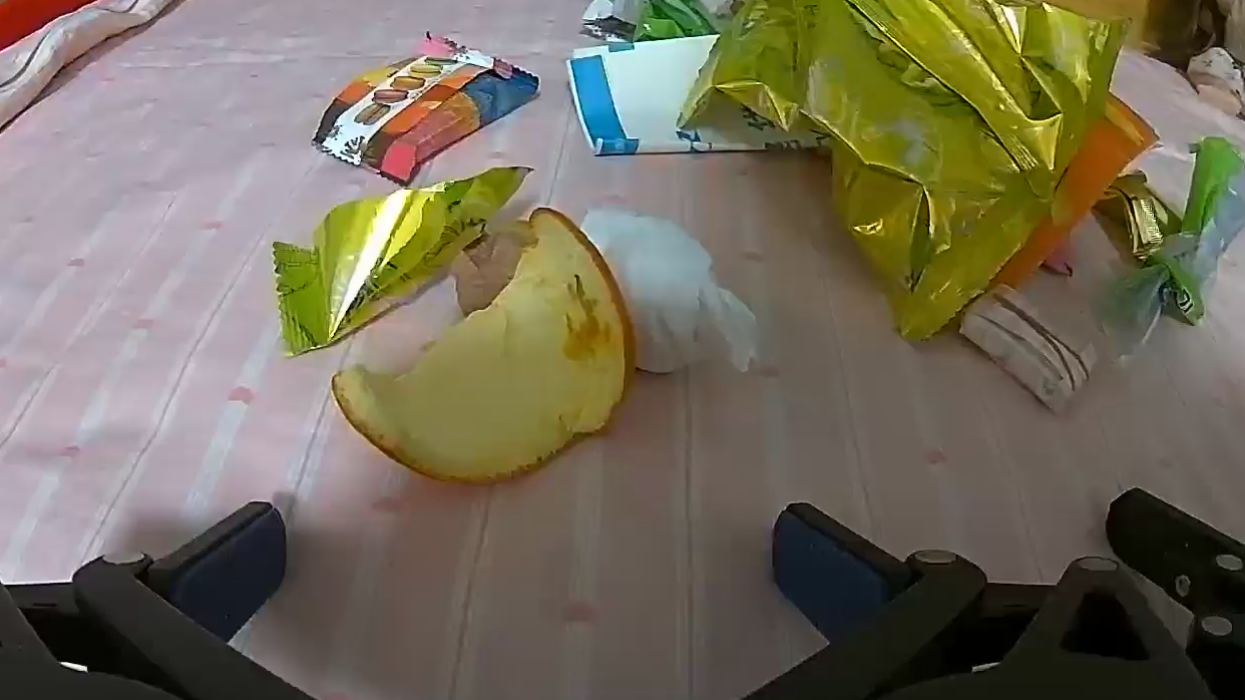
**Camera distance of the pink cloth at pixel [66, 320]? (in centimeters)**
The pink cloth at pixel [66, 320] sits about 19.8 cm away.

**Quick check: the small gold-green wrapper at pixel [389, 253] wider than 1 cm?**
Yes

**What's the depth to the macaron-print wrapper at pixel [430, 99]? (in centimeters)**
Maybe 26.3 cm.

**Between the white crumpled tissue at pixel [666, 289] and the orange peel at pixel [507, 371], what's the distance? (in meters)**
Around 0.043 m.

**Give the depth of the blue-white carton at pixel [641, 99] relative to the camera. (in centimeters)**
It's about 27.7 cm away.

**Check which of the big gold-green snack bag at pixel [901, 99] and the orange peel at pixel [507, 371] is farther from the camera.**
The big gold-green snack bag is deeper.

